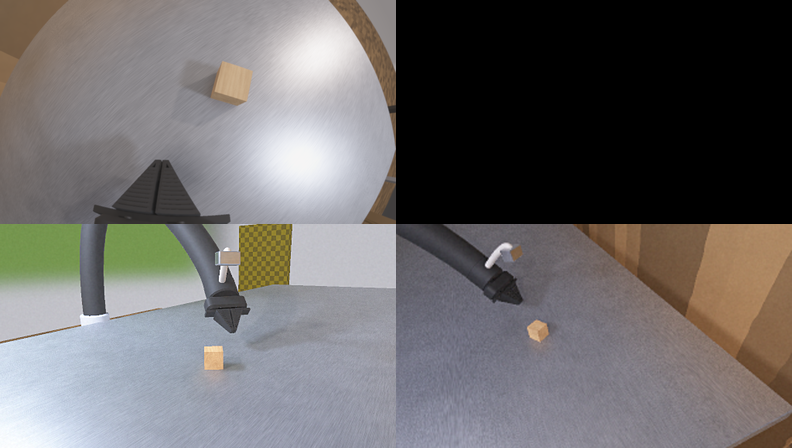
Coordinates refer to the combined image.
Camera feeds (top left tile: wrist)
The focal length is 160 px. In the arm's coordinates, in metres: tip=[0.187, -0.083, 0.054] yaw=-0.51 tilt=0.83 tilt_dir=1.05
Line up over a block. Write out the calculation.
Block: at (231, 84)
Where the gripper would land if it went straight down: (169, 154)
Error right in the image ≈ 0.063 m
Error up in the image ≈ 0.071 m
Image right, in the arm's axes = (cos(yaw), sin(yaw)) = (cos(-0.51), sin(-0.51)) = (0.873, -0.488)
Image up, in the arm's axes = (-sin(yaw), cos(yaw)) = (0.488, 0.873)
Move = error right × image right + error up × image up = 0.063 × (0.873, -0.488) + 0.071 × (0.488, 0.873) = (0.090, 0.031) m
Goal = tip + move = (0.187, -0.083) + (0.090, 0.031) = (0.277, -0.052) m
Length of the move = √(0.090² + 0.031²) = 0.095 m
Already lined up (within 0.02 m)? 0.095 ≥ 0.02, so no
